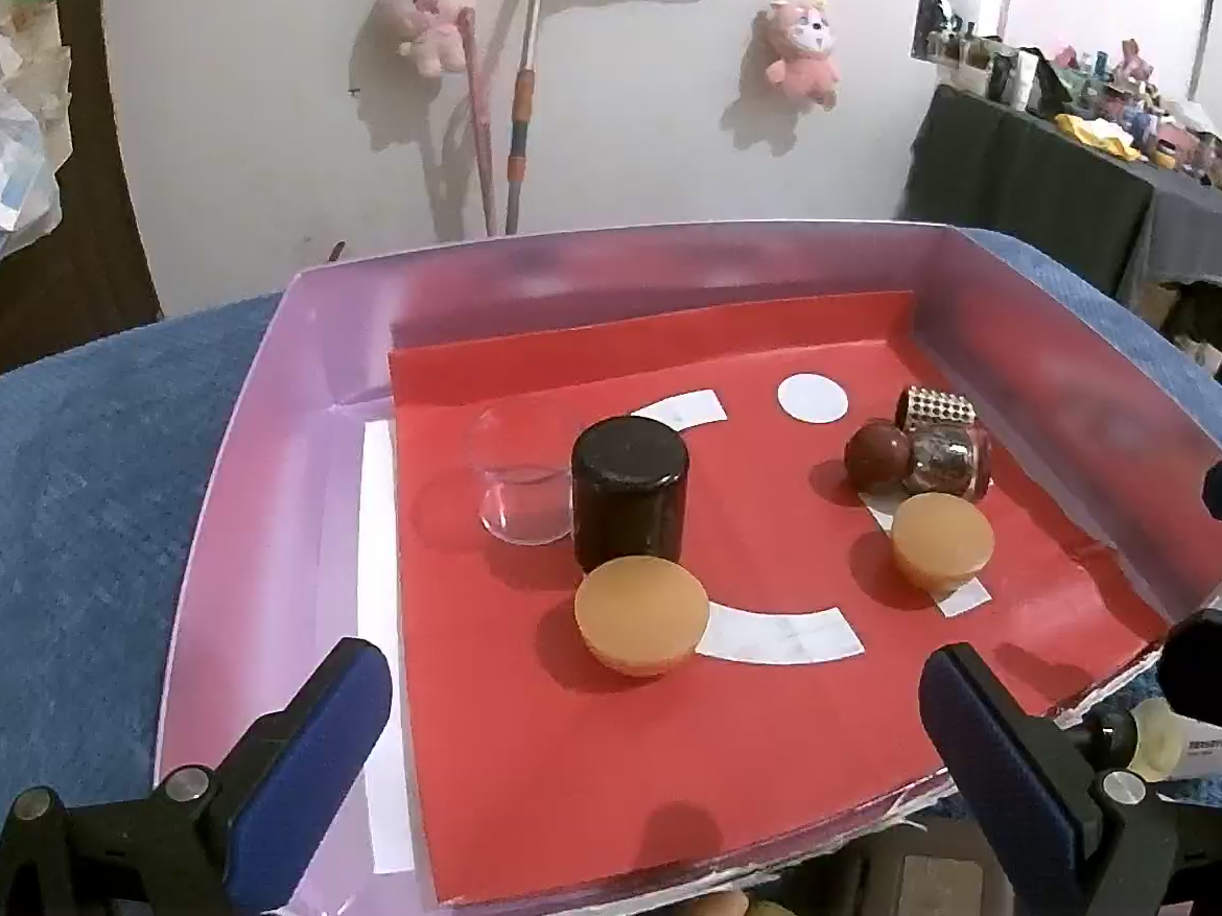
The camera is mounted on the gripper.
A hand reaching in from which edge of the photo is more likely to knock the pink tray at (1088, 425), left or right?
a: right b: left

a: right

Does moving the pink tray at (1088, 425) to the image centre require increasing its x-coordinate?
a: yes b: no

b: no

